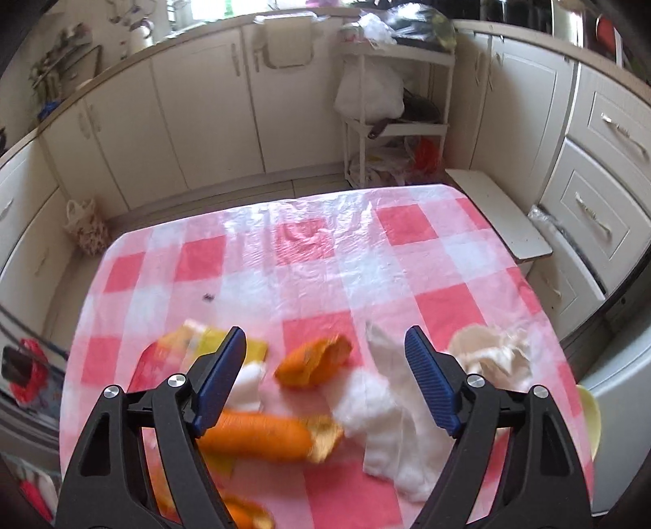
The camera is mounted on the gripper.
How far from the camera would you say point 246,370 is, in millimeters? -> 147
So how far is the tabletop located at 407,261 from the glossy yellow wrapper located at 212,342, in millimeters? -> 178
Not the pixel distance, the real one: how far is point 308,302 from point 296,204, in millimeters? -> 129
